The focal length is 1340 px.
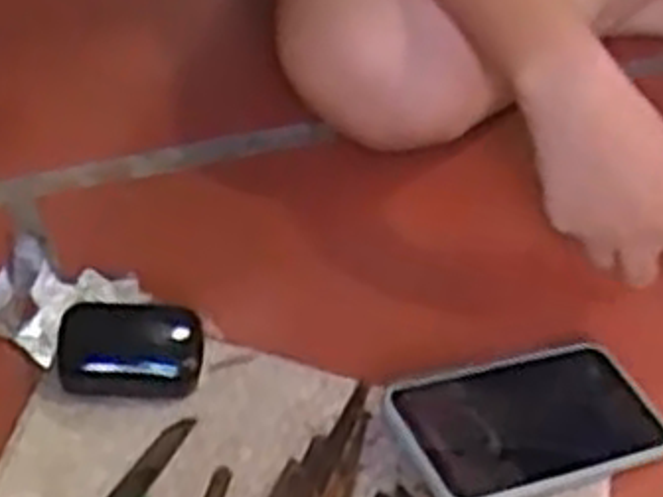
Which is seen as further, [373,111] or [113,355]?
[373,111]

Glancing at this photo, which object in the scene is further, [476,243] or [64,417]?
[476,243]

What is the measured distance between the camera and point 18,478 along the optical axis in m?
0.670

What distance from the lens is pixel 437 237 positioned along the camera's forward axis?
2.680 ft

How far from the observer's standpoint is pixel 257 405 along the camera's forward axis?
2.372ft

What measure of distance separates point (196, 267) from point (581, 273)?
0.232 meters

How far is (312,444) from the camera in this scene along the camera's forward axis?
2.331ft

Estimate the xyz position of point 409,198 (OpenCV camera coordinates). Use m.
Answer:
(0.047, -0.031, 0.820)

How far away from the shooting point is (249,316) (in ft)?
2.730

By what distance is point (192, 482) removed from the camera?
687 millimetres

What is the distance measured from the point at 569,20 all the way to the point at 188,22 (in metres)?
0.465

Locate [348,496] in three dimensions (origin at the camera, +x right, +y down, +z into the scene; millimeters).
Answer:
(8, 126, 689)

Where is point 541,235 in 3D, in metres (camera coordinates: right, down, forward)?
(0.122, -0.008, 0.789)

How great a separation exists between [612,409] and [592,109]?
0.166 meters

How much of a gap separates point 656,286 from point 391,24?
0.686 ft

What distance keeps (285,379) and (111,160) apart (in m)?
0.202

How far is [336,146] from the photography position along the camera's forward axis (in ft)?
2.730

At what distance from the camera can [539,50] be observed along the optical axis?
2.320 feet

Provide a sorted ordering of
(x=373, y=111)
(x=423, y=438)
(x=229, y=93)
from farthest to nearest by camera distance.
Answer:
(x=229, y=93)
(x=373, y=111)
(x=423, y=438)

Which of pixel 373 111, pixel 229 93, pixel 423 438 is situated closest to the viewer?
pixel 423 438

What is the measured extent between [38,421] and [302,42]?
25.4 cm

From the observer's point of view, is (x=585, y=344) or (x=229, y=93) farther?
(x=229, y=93)

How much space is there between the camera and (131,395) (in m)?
0.713
